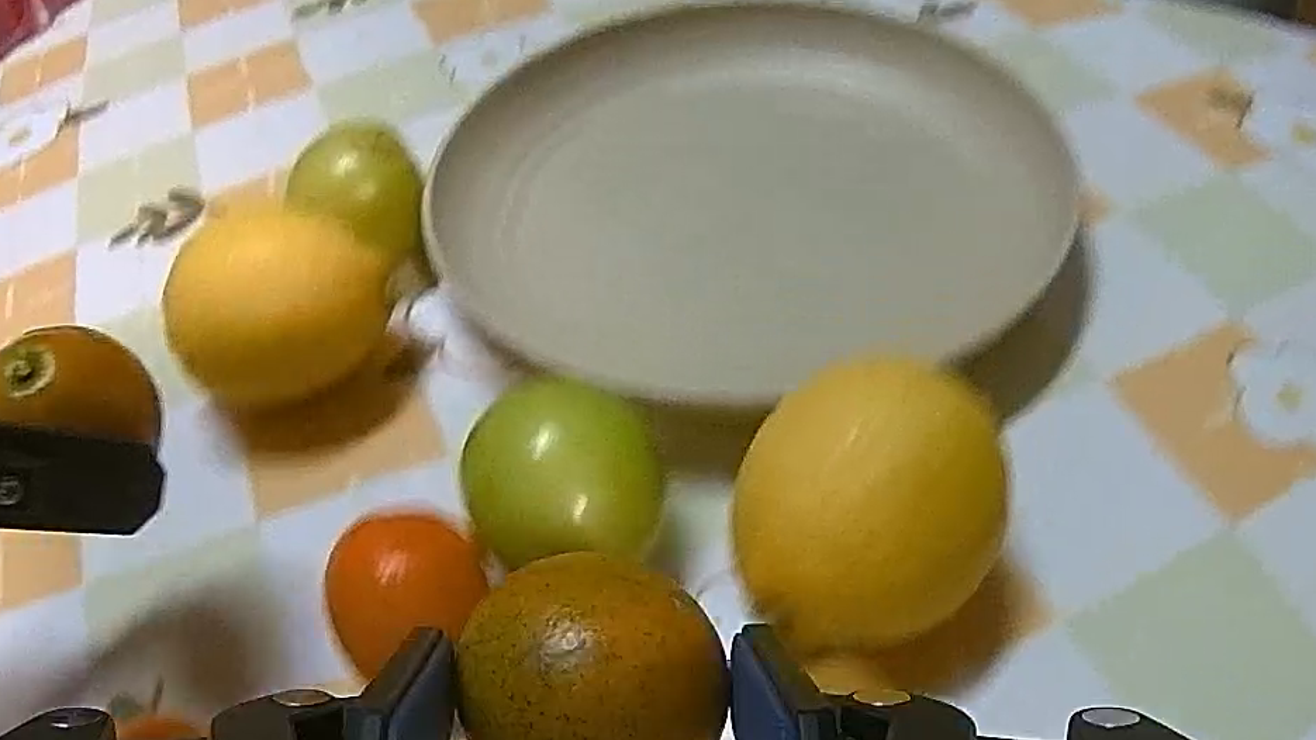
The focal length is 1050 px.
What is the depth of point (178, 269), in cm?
27.8
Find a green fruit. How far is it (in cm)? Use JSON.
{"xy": [355, 175], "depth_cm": 30.8}
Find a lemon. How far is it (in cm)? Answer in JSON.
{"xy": [870, 487], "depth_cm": 19.5}
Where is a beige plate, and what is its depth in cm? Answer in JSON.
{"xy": [714, 200], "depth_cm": 32.8}
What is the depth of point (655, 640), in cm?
13.7
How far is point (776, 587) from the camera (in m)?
0.202
